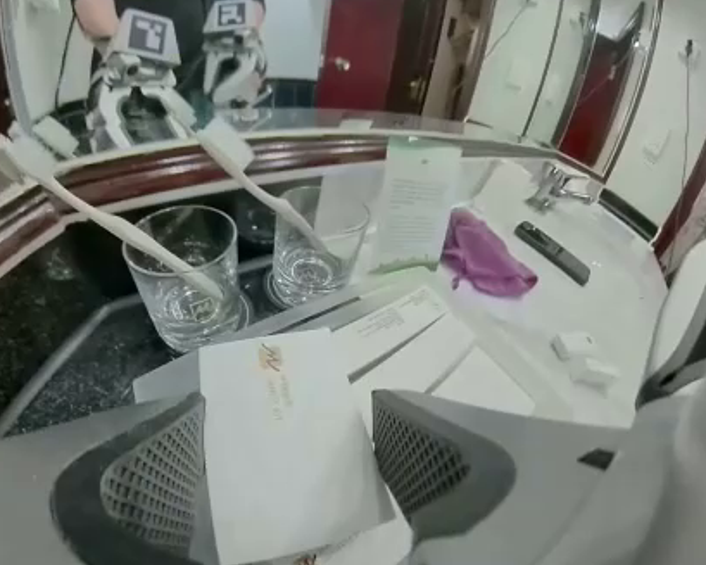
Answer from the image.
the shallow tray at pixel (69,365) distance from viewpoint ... 0.126 metres
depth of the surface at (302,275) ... 0.234 metres
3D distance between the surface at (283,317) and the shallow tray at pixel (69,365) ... 0.186 metres
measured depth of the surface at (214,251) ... 0.173 metres
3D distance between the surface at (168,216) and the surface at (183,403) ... 0.130 metres
